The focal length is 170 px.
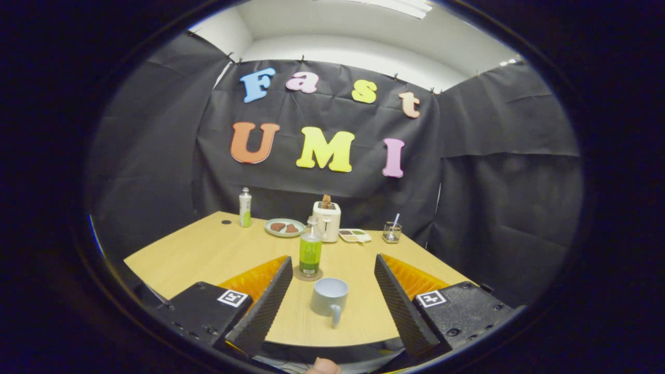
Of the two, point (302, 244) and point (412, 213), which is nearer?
point (302, 244)

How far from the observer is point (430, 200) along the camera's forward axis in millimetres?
1108

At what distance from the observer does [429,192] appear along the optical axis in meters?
1.101

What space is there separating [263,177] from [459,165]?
1302 millimetres

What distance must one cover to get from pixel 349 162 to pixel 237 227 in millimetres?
774

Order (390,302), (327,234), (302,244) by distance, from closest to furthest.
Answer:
(390,302), (302,244), (327,234)

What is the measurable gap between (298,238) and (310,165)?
49.7cm

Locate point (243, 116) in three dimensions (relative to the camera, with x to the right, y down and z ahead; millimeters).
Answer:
(-619, -559, 872)

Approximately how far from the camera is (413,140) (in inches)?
41.97

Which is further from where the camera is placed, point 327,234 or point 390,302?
point 327,234

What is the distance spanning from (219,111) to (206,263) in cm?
105.2

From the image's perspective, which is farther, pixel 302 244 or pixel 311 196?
pixel 311 196

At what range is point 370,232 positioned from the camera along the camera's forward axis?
36.90 inches

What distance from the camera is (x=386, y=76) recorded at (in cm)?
102.5

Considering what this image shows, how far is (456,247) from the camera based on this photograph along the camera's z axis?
859mm

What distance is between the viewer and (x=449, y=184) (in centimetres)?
101.5

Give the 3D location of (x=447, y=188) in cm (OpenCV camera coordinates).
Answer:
(80.4, -1.3, 103.6)

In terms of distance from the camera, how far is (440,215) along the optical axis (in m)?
1.069

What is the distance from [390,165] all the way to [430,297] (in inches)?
42.43

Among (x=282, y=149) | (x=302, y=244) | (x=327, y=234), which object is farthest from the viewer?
(x=282, y=149)

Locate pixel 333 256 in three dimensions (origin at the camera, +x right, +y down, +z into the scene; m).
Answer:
(-0.015, 0.287, 0.590)

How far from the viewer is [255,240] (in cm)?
60.4

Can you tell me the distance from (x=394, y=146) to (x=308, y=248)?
94.8cm
